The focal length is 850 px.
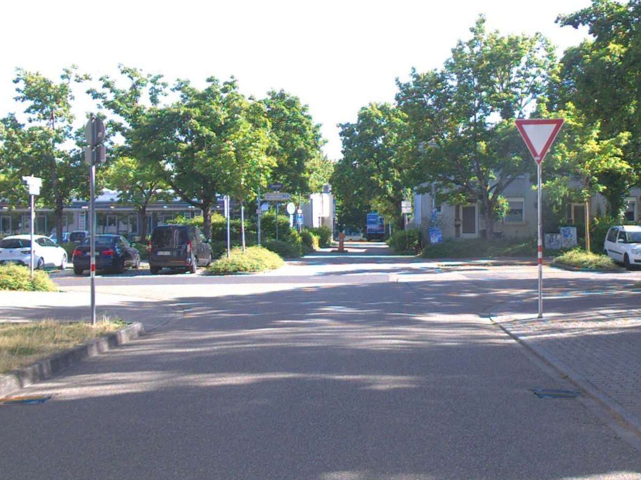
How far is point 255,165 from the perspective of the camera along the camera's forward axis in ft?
108

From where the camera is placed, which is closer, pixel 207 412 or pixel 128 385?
pixel 207 412

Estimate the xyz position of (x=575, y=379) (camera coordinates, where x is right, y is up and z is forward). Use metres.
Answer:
(2.63, -1.38, 8.68)

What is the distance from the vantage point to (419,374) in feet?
30.0

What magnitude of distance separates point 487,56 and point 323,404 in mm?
33978

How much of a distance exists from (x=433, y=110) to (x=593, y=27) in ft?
70.4

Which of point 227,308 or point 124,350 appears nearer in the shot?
point 124,350

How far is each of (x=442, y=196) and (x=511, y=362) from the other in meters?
35.6

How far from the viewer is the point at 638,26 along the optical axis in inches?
714

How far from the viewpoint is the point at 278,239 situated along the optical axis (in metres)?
43.6

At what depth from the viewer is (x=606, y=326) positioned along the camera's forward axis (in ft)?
40.0

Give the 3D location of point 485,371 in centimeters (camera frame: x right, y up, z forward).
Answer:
(181, -137, 927)

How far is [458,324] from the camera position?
13.9 meters

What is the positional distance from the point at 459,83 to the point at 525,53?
478 centimetres

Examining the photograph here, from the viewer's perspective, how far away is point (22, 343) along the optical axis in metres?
11.1

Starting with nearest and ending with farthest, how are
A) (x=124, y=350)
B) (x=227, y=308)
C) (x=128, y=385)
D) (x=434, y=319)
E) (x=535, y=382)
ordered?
(x=535, y=382) → (x=128, y=385) → (x=124, y=350) → (x=434, y=319) → (x=227, y=308)

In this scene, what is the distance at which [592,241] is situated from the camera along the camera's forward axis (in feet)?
133

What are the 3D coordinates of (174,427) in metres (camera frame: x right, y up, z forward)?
(-1.14, -1.41, 6.93)

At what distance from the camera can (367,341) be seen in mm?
11788

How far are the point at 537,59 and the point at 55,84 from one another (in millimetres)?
23577

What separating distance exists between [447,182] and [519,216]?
25.1 ft

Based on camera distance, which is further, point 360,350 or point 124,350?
point 124,350

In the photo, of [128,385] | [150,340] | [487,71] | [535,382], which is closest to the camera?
[535,382]
